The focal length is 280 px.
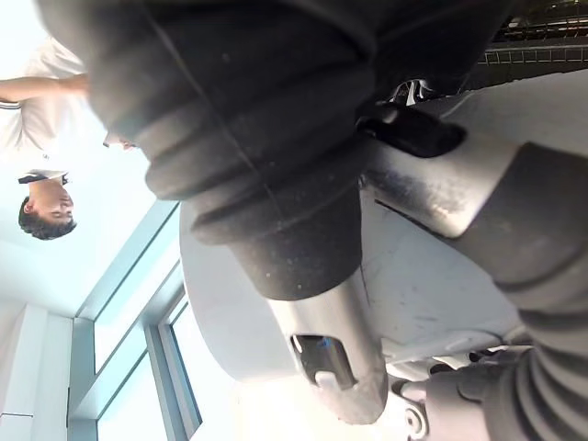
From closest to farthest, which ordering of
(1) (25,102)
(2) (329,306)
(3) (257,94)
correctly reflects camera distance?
1. (3) (257,94)
2. (2) (329,306)
3. (1) (25,102)

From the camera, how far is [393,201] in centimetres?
7.6

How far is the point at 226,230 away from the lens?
61 mm

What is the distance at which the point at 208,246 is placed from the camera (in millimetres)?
100

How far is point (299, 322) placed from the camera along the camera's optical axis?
0.253ft

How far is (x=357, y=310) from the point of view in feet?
0.256

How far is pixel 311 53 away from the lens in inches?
2.03

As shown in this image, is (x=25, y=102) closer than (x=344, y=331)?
No

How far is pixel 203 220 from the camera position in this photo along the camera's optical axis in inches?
2.44

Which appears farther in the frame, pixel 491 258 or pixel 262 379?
pixel 262 379

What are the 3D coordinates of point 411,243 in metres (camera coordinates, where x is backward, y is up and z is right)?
(-0.087, -0.004, 0.039)

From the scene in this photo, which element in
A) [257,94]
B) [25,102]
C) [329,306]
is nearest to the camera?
[257,94]

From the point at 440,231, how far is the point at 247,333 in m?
0.070

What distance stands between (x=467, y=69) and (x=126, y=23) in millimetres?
102

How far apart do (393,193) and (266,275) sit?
3.9 cm

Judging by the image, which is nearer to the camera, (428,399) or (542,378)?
(542,378)

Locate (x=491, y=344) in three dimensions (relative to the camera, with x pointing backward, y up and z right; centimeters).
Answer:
(-8.7, -3.5, 6.4)

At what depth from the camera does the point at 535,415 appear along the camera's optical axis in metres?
0.064

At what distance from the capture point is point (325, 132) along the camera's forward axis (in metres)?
0.057

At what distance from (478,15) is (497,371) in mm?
101

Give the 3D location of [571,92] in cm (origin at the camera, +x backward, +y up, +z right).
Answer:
(-7.5, 3.9, 7.9)
